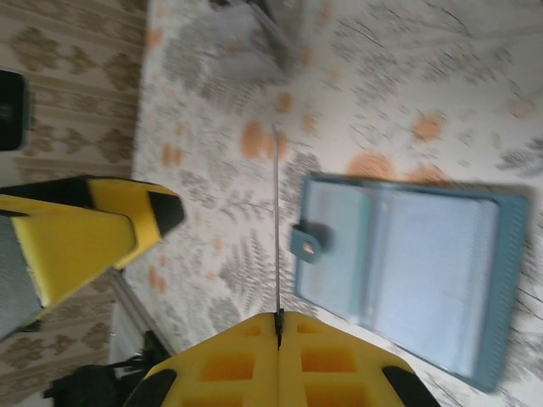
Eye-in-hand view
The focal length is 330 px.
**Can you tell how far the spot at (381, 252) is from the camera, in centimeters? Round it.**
Approximately 22 cm

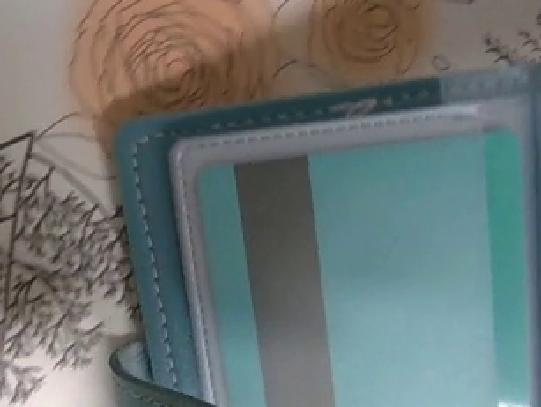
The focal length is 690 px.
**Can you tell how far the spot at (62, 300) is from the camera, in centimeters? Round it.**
Approximately 12 cm

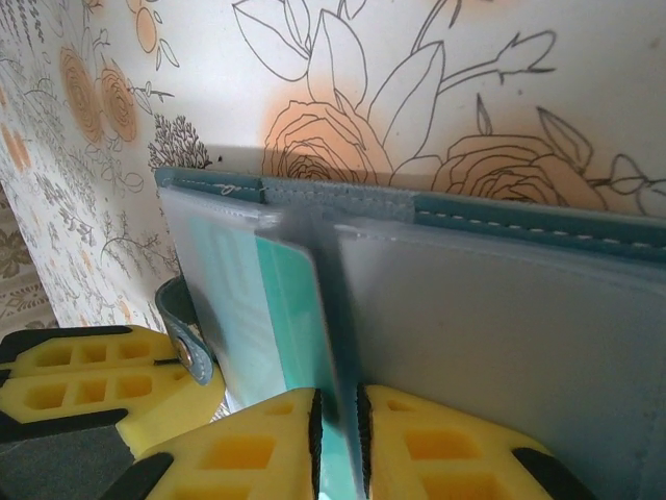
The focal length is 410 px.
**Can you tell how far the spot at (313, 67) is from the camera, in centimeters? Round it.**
Approximately 8 cm

